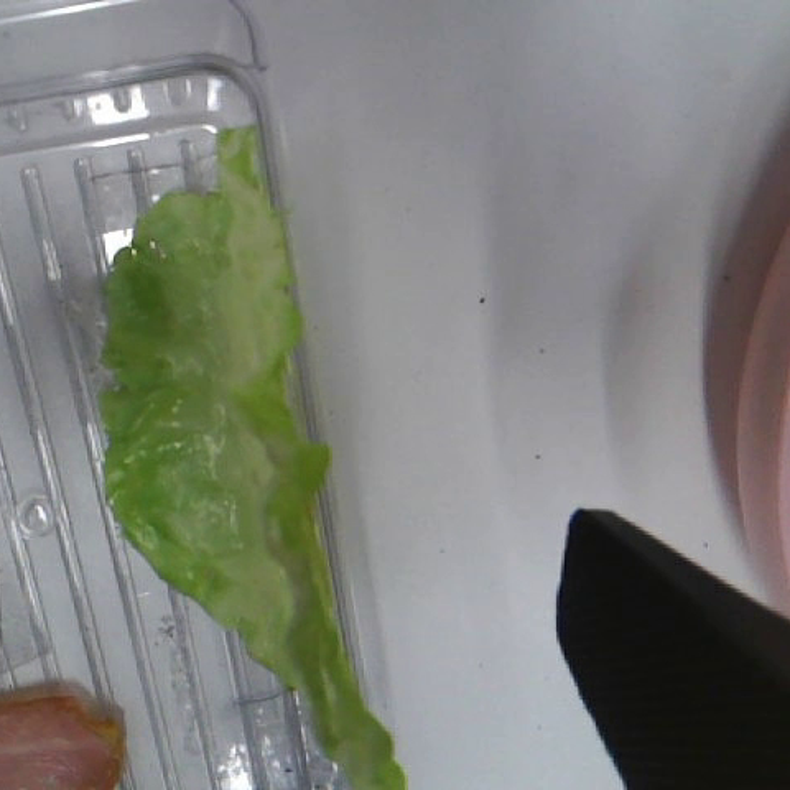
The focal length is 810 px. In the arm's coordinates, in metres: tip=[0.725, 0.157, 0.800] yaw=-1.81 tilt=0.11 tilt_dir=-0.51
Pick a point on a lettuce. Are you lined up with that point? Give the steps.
Lettuce: at (206, 446)
Where the gripper would land: (264, 449)
Error right in the image ≈ -0.013 m
Error up in the image ≈ -0.001 m
Image right, in the arm's axes = (cos(yaw), sin(yaw)) = (cos(-1.81), sin(-1.81)) = (-0.237, -0.972)
Image up, in the arm's axes = (-sin(yaw), cos(yaw)) = (0.972, -0.237)
Move = error right · image right + error up · image up = -0.013 · (-0.237, -0.972) + (-0.001) · (0.972, -0.237) = (0.002, 0.013) m
Goal = tip + move = (0.725, 0.157) + (0.002, 0.013) = (0.727, 0.170) m
Length of the move = √(0.002² + 0.013²) = 0.013 m
Lined up (within 0.02 m)? 0.013 < 0.02, so yes
